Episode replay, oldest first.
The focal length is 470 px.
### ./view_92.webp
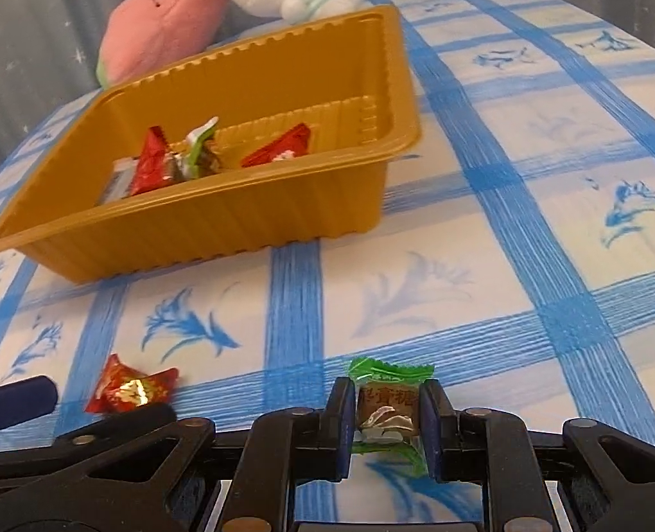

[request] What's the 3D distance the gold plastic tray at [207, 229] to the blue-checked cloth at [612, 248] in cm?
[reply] 20.0
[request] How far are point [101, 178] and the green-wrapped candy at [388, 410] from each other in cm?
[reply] 32.5
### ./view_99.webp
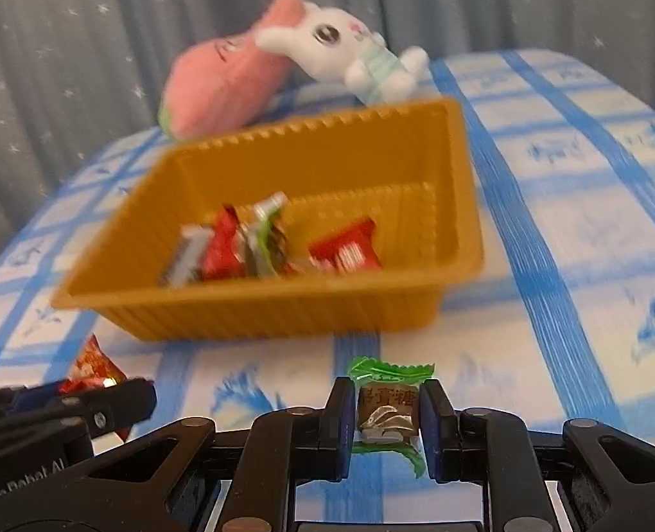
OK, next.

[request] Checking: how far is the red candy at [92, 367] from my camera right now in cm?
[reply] 18.5
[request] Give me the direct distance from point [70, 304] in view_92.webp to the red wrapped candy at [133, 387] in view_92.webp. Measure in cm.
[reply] 12.5
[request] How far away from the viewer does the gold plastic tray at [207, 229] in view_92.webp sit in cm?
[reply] 24.4
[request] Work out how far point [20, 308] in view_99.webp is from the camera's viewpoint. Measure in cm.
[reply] 41.6
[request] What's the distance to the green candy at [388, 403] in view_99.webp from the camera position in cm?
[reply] 12.8
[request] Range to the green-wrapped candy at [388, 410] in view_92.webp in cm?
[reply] 12.7
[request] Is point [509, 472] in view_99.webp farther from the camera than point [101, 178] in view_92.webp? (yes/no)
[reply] no
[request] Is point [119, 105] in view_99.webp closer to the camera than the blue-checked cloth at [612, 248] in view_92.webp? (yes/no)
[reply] no
